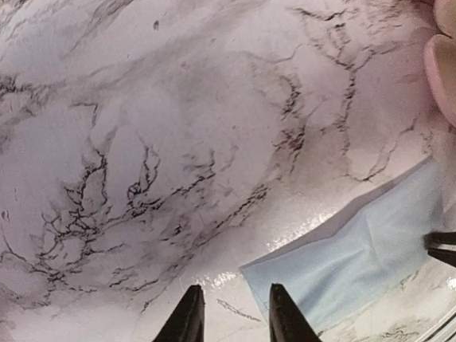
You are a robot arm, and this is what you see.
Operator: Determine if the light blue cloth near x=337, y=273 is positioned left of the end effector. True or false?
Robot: False
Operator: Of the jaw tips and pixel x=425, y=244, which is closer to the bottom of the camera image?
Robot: The jaw tips
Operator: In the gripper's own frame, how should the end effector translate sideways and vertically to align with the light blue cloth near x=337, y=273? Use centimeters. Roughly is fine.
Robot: 6 cm to the right / 3 cm down
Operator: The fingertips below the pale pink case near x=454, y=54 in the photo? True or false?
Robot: True
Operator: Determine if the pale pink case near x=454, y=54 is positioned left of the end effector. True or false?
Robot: False
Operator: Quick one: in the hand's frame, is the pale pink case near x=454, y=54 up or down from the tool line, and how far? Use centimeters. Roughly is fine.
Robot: 9 cm up
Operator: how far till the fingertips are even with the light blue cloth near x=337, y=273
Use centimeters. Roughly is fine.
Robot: 3 cm
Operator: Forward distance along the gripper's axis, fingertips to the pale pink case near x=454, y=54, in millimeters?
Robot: 75 mm
